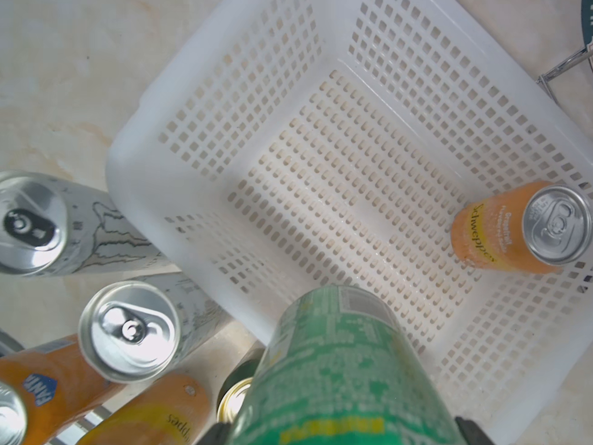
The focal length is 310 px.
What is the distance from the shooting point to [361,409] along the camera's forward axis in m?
0.06

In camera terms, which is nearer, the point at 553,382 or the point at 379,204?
the point at 553,382

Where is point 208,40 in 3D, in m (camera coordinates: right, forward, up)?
(-0.057, 0.234, 0.116)

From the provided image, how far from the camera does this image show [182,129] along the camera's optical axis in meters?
0.24

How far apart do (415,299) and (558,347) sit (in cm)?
13.1

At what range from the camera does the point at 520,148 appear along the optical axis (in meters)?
0.25

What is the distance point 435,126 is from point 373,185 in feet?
0.27

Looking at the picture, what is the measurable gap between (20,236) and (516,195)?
31.8 centimetres

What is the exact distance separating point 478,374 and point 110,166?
1.080 ft

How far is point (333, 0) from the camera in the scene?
0.26m

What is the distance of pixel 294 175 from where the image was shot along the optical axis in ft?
1.07

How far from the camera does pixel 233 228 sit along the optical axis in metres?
0.31

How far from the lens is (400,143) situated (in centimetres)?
32.2

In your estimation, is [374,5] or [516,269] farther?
[374,5]

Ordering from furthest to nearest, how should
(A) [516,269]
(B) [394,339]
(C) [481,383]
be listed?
(C) [481,383] → (A) [516,269] → (B) [394,339]

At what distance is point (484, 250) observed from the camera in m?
0.24

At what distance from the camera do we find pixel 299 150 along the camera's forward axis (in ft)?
1.08

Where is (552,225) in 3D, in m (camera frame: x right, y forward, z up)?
(0.182, 0.193, -0.001)

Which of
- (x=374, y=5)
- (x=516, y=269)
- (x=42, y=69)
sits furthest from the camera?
(x=42, y=69)

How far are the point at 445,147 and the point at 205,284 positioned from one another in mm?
257

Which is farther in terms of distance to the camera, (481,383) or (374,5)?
(374,5)

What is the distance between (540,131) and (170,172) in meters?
0.29

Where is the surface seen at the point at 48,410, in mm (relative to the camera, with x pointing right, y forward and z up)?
(-165, 228, -119)
